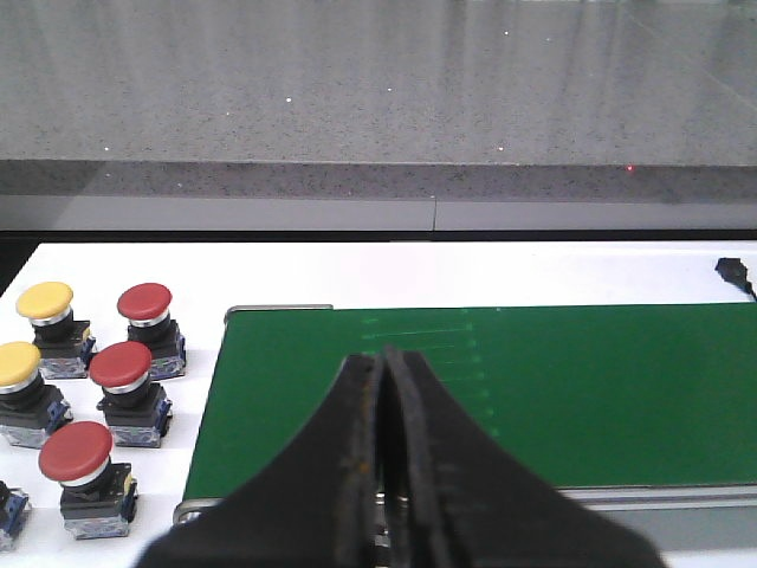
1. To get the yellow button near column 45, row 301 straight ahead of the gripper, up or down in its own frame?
You'd move down.
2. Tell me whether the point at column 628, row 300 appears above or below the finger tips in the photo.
The point at column 628, row 300 appears above the finger tips in the photo.
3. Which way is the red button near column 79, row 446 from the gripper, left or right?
My answer: left.
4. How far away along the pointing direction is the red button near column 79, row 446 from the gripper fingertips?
That'd be 18.0 cm.
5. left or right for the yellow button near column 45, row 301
I'm going with left.
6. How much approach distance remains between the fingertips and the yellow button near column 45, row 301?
Roughly 30.0 cm ahead of the tips.
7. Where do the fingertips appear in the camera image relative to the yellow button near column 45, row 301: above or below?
In the camera image, the fingertips are below the yellow button near column 45, row 301.
